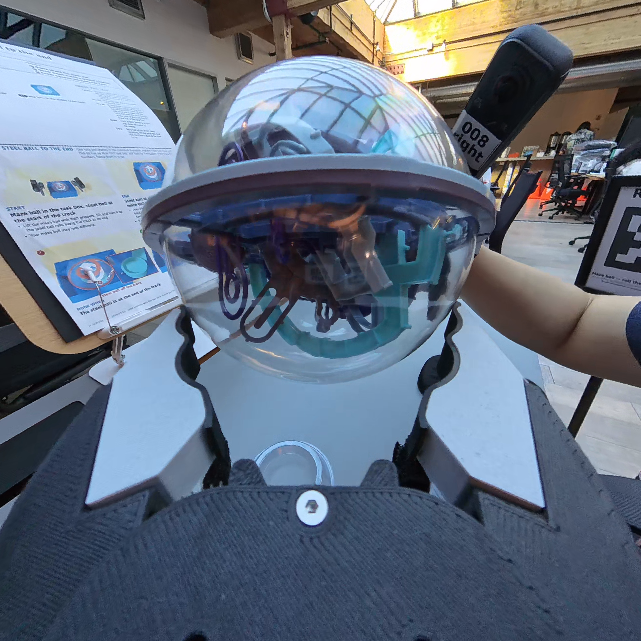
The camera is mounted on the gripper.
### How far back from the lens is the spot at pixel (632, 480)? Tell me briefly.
About 409 mm.

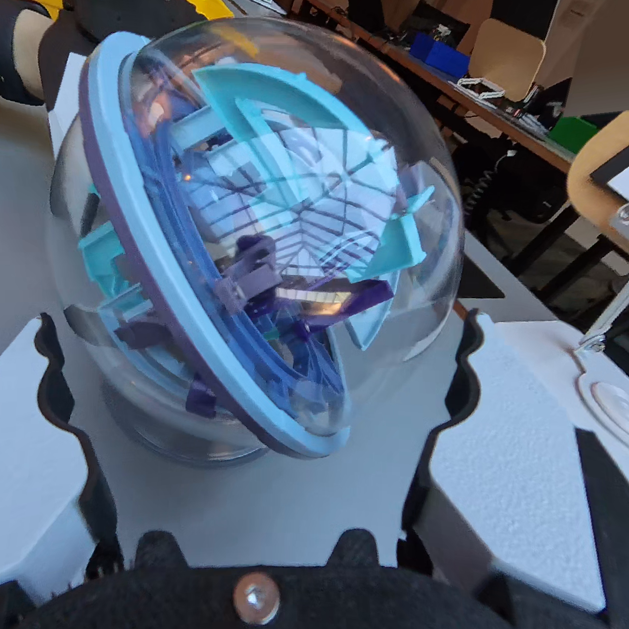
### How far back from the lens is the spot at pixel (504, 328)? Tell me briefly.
About 420 mm.

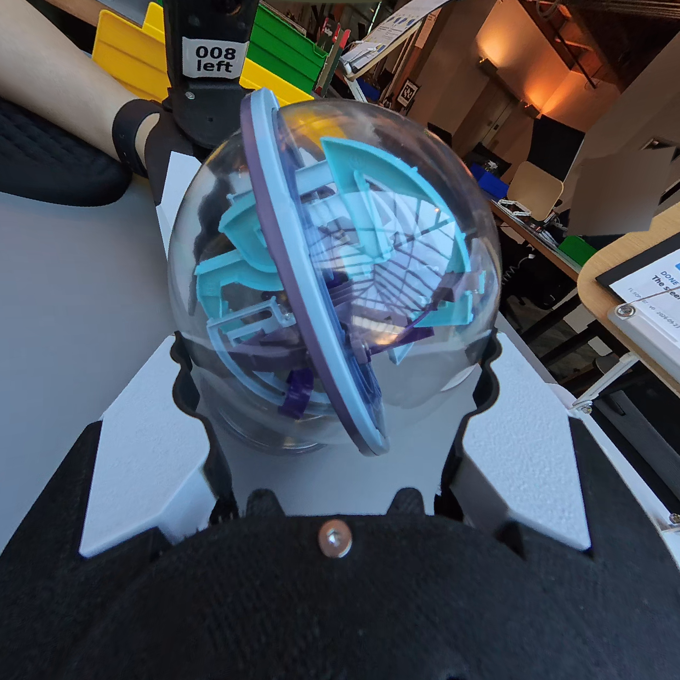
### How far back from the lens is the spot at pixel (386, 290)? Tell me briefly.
About 92 mm.

